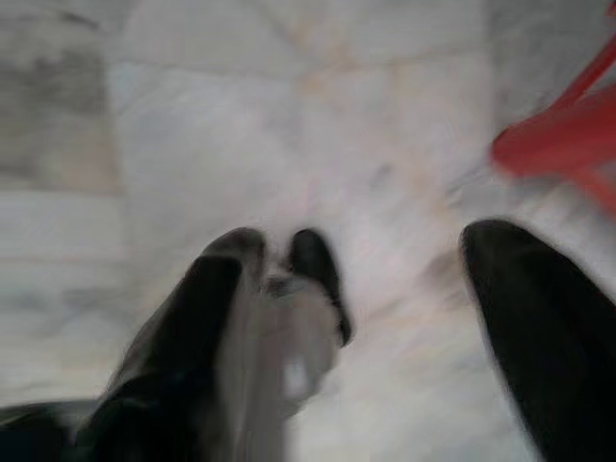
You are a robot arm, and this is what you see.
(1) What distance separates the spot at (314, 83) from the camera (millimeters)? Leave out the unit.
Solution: 582
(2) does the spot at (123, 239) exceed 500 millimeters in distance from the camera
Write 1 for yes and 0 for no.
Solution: 1
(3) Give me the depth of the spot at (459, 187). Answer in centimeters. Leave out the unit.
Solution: 59.1
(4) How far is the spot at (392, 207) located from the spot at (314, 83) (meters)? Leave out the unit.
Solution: 0.221
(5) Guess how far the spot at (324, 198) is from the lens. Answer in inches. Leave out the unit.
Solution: 23.7
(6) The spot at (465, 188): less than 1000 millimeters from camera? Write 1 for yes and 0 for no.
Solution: 1
